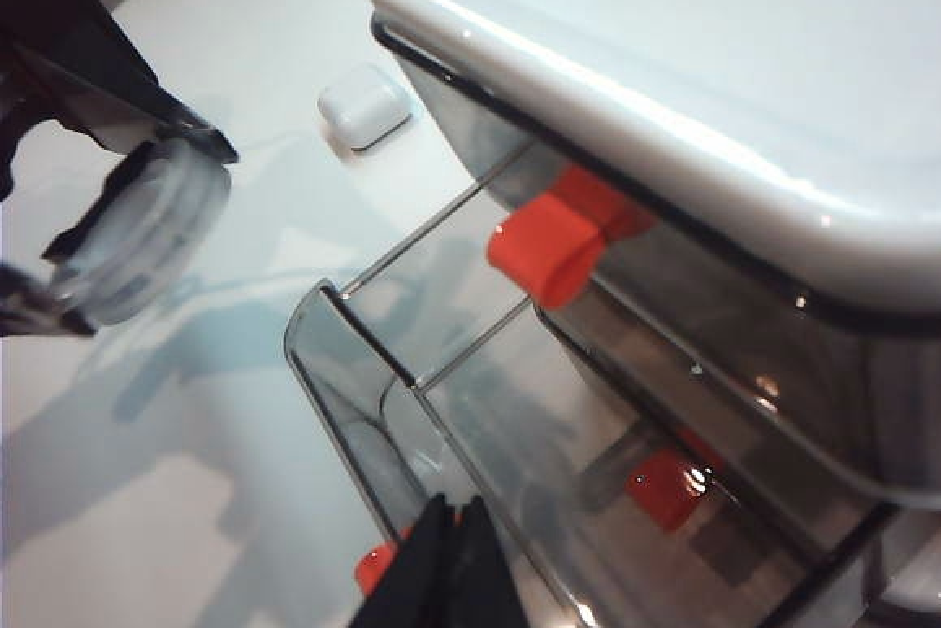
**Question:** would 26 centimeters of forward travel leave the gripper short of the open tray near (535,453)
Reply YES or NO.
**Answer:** NO

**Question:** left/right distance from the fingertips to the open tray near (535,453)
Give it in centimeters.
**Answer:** 0.9 centimeters to the right

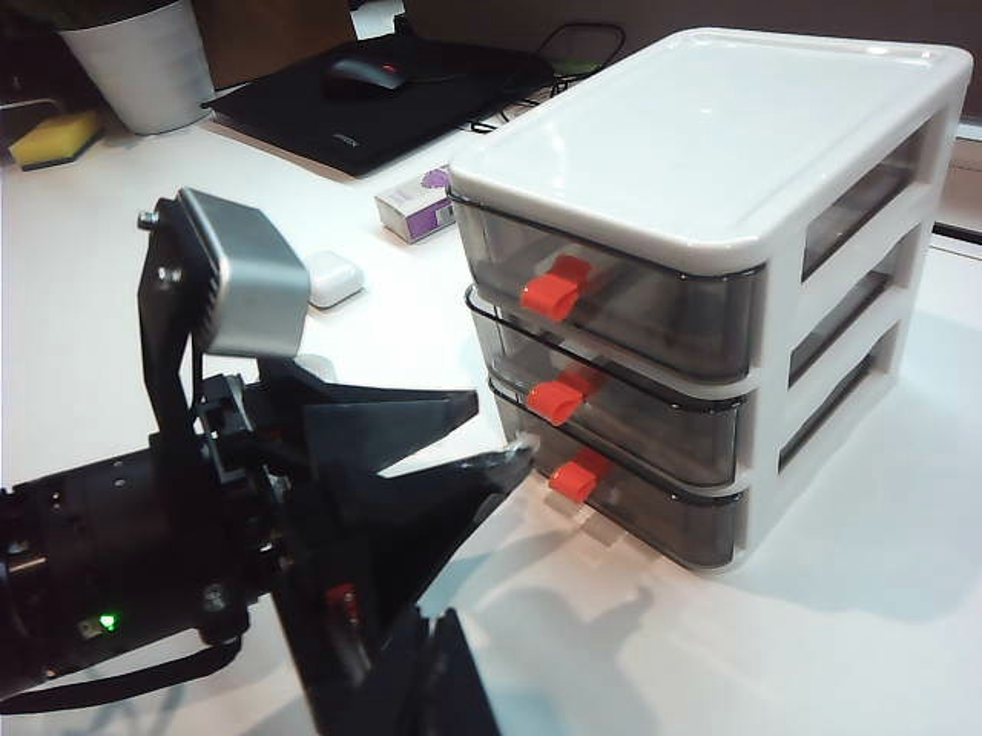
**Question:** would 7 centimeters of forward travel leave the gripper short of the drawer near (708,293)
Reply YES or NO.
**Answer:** YES

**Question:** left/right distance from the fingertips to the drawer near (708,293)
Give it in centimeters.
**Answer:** 6.8 centimeters to the right

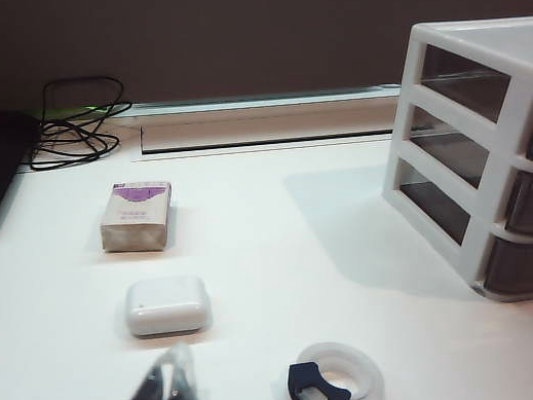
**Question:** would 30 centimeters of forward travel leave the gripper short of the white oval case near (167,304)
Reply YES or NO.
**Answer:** NO

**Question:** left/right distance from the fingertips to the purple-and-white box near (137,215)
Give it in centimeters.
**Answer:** 5.6 centimeters to the left

